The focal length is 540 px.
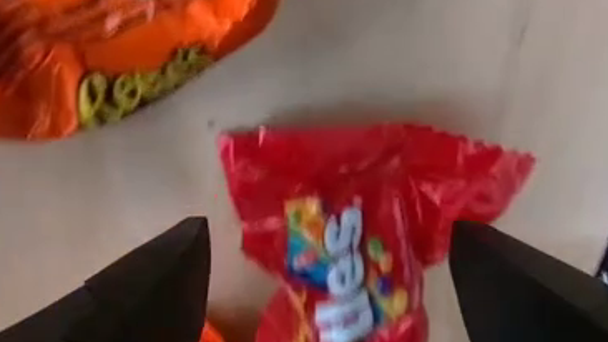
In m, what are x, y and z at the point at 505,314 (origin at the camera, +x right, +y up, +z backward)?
(0.032, -0.023, -0.087)

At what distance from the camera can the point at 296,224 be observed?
11.4 cm

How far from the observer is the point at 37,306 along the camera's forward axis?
0.388 ft

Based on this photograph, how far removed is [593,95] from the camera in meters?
0.13

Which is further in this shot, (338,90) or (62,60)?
(338,90)

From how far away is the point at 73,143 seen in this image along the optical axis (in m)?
0.10

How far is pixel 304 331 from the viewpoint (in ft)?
0.40

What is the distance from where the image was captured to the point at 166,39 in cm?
8.0

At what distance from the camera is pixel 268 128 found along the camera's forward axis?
0.357 feet

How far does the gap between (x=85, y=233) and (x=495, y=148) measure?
0.296ft

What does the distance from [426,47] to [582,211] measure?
0.08 meters

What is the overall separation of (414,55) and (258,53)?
32 millimetres

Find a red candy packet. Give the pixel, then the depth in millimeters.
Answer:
(362, 248), 120 millimeters

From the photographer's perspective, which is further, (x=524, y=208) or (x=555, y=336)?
(x=524, y=208)

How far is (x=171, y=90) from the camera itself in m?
0.09

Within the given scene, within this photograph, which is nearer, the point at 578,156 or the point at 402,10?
the point at 402,10

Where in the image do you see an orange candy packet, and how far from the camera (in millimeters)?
(87,2), 74 millimeters

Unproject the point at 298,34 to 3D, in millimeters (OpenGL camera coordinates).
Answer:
(-1, 25, -99)

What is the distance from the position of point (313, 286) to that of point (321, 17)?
2.22 inches
